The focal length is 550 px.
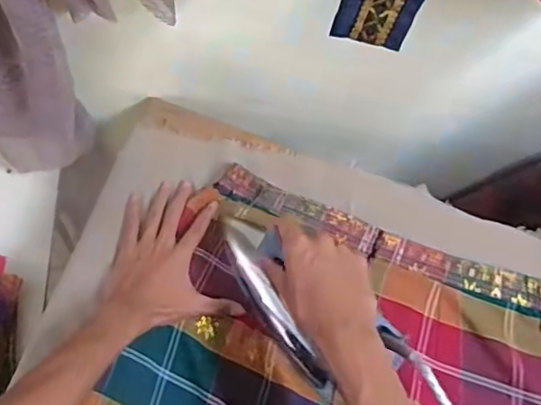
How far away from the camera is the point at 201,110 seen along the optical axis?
29.75 inches

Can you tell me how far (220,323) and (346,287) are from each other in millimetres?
162

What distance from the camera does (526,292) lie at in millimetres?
690

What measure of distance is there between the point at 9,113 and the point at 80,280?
22.2 centimetres

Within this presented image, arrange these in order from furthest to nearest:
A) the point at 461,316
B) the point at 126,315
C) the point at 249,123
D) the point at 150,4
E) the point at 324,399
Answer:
the point at 249,123, the point at 461,316, the point at 324,399, the point at 126,315, the point at 150,4

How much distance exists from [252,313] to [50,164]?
353mm

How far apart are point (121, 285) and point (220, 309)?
0.112 meters

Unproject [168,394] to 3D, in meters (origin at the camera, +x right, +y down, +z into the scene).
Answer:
(-0.111, 0.192, 0.591)

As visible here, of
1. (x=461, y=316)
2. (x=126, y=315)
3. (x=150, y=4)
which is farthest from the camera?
(x=461, y=316)

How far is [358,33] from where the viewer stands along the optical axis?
1.276ft

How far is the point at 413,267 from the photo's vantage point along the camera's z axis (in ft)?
2.257

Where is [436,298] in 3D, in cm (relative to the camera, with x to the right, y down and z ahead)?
(17.2, 9.7, 68.5)

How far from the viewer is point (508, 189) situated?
974 mm

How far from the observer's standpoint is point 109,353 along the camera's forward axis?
0.529 metres

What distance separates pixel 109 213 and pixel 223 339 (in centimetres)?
19.2

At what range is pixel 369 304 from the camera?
0.544 meters

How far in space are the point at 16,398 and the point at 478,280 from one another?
1.642 feet

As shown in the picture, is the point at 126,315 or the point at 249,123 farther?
the point at 249,123

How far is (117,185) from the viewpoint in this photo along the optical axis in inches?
26.12

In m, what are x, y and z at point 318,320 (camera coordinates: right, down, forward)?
(0.034, 0.098, 0.520)

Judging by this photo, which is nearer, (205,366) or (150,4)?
(150,4)

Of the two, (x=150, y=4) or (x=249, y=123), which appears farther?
(x=249, y=123)

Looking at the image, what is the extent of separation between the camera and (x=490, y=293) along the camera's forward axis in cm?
69.1
